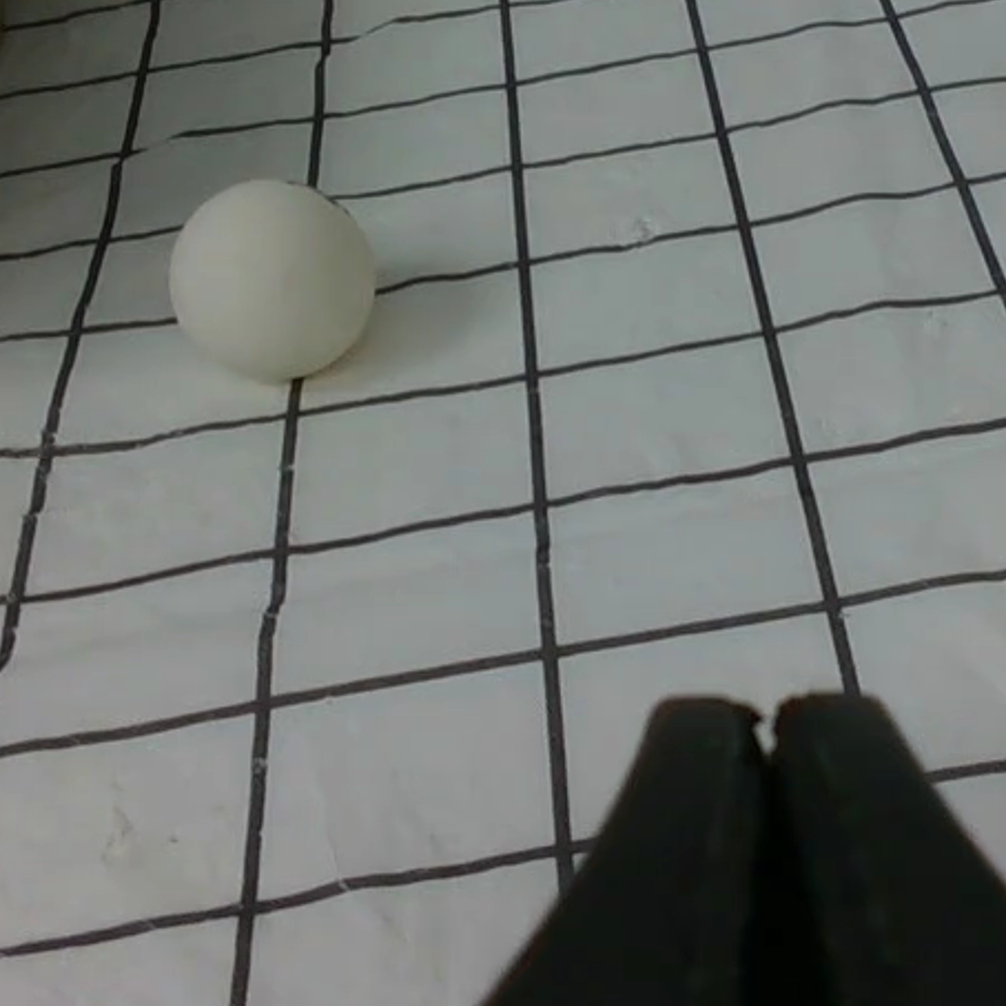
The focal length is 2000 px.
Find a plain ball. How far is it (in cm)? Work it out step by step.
Location: (269, 271)
Edge pixels: (173, 247), (369, 312)
Size in pixels = √((369 - 173)² + (312 - 247)²) = 206 px
True size ≈ 4.1 cm
Depth = focal length × true size / size in pixels = 2000 × 4.1 / 206 = 39.8 cm
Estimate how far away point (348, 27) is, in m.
0.539
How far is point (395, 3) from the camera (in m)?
0.548
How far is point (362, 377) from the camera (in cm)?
41.4
